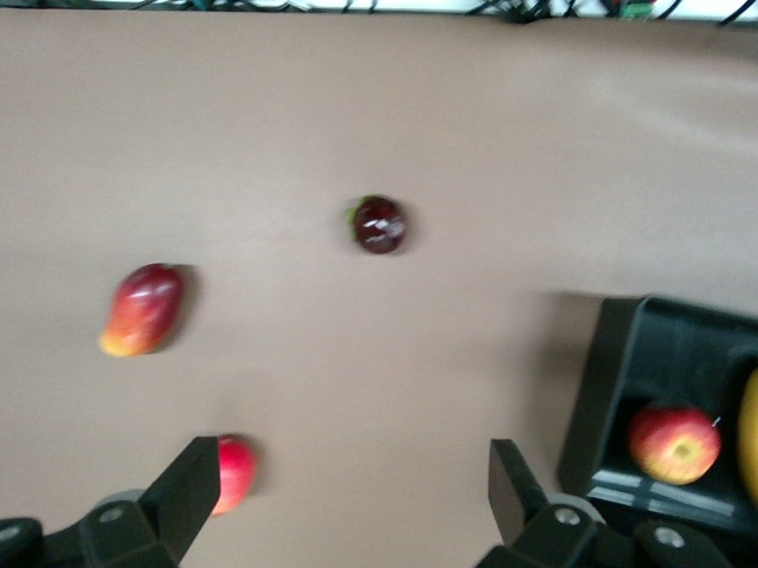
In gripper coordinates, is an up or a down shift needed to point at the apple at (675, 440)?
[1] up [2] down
[2] down

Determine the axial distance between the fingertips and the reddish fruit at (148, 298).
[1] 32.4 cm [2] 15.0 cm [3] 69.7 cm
[1] 32.4 cm

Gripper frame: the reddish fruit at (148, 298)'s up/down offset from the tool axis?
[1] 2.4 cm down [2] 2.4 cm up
[2] 2.4 cm up

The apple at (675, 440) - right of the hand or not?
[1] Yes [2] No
[1] Yes

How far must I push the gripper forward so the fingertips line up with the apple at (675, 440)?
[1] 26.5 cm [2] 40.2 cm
[1] 26.5 cm

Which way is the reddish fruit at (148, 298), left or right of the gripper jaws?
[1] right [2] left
[2] left

